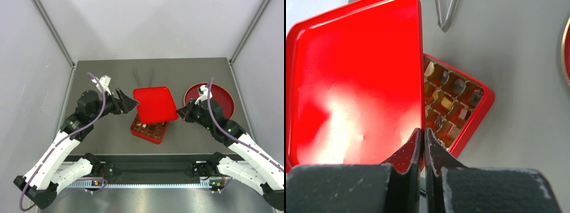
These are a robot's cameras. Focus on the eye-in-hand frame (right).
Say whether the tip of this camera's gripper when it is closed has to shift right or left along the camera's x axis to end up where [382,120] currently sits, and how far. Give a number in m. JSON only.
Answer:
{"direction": "left", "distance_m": 0.042}

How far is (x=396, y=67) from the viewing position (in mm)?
174

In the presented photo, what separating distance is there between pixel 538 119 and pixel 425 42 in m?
0.313

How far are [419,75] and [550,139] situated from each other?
254 millimetres

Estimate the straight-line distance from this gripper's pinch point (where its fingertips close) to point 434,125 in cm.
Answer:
24.7

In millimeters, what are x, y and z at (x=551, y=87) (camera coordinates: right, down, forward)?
(205, -34, 285)

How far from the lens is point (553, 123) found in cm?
27.7

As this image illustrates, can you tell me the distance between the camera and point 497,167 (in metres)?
0.319

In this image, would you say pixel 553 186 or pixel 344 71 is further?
pixel 553 186

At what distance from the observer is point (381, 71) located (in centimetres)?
18.1

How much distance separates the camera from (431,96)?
0.398 metres

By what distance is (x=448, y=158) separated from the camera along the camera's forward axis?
0.084 metres

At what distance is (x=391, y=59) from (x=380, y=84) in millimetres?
28

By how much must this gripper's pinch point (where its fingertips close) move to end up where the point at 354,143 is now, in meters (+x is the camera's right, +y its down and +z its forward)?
(-0.072, 0.016, 0.030)

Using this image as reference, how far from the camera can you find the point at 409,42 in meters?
0.173

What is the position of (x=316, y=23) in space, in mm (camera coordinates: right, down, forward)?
(-144, -109, 223)

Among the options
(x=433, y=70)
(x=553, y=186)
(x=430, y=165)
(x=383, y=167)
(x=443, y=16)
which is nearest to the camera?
(x=383, y=167)

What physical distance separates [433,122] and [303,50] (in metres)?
0.267

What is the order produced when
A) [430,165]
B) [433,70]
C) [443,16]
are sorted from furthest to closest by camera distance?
[443,16] → [433,70] → [430,165]

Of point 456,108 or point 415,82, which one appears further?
point 456,108

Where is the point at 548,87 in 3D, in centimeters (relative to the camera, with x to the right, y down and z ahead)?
(20.1, -3.5, 28.7)

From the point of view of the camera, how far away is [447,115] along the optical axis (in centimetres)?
34.1

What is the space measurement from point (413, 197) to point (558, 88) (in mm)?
316

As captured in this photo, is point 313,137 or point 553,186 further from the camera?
point 553,186

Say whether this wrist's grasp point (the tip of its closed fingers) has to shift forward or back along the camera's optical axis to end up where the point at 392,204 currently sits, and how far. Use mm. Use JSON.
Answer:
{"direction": "back", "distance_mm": 116}

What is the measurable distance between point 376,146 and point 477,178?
152 mm

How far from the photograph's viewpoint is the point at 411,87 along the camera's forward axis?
165mm
